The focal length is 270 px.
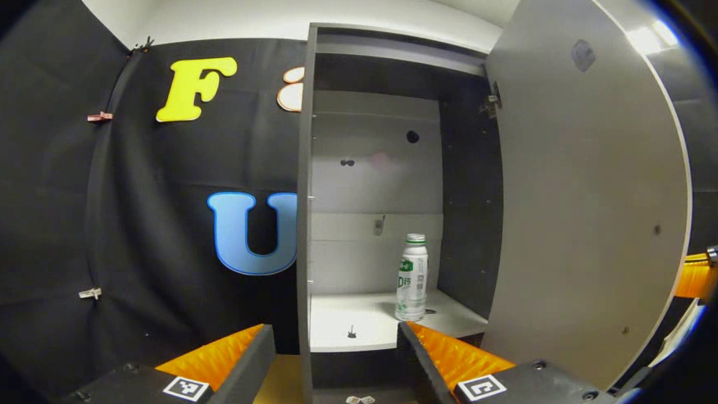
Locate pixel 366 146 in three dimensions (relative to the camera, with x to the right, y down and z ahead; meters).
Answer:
(0.022, -0.166, 0.675)

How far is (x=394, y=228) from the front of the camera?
2.213 ft

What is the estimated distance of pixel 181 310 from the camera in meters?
0.68

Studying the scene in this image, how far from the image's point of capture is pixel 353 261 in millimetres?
652

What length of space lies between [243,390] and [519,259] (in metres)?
0.44

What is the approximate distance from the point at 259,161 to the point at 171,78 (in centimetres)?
55.3

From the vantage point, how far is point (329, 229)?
641 millimetres

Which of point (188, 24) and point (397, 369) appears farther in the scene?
point (188, 24)

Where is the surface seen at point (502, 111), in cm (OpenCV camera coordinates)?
(28.2, -19.5, 42.4)

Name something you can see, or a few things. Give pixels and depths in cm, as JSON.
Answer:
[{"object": "cabinet", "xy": [385, 233], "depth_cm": 66.9}, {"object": "bottle", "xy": [411, 278], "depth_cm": 49.5}]

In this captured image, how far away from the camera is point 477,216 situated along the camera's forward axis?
53.2 centimetres

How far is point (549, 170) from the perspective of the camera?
322 millimetres

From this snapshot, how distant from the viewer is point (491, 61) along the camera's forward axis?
1.394ft

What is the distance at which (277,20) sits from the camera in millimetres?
858

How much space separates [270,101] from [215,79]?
0.803ft

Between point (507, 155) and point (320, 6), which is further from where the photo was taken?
point (320, 6)

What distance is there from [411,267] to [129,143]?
3.288ft
